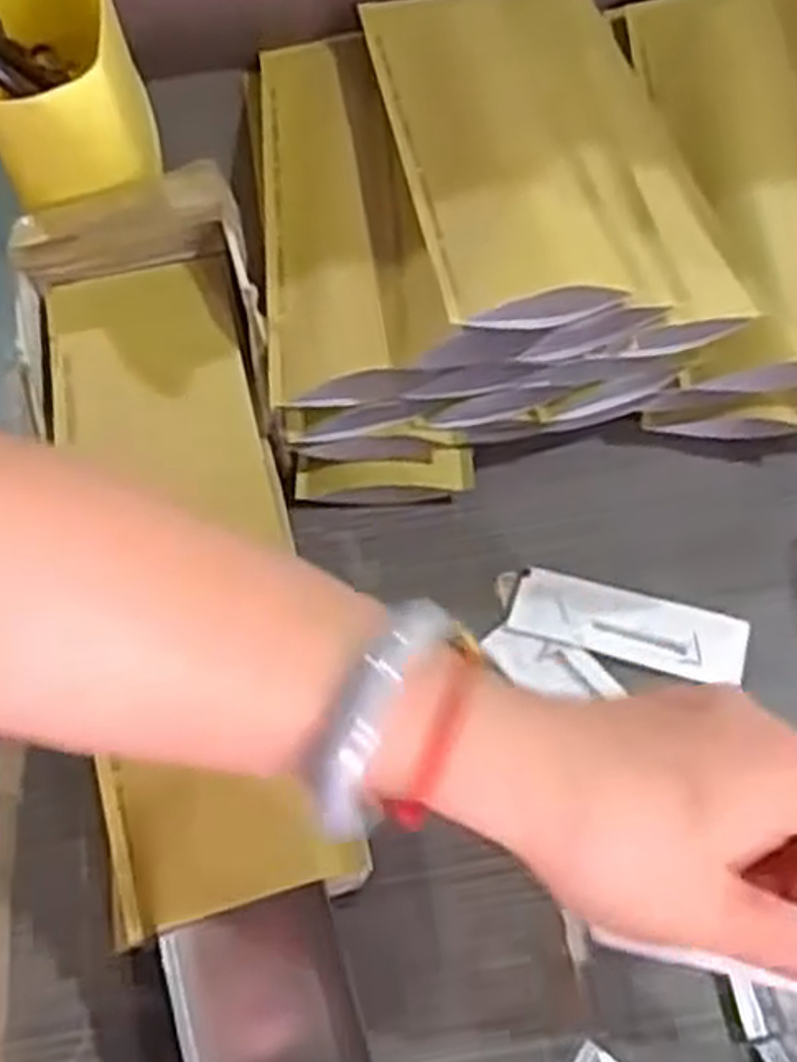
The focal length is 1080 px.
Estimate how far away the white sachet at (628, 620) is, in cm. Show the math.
Opposite edges: (505, 598), (746, 658)
Actual size ≈ 10.0 cm
Apparent size = √((746 - 505)² + (658 - 598)²) = 248 px
Distance from the camera = focal length × actual size / apparent size = 1080 × 10.0 / 248 = 43.5 cm
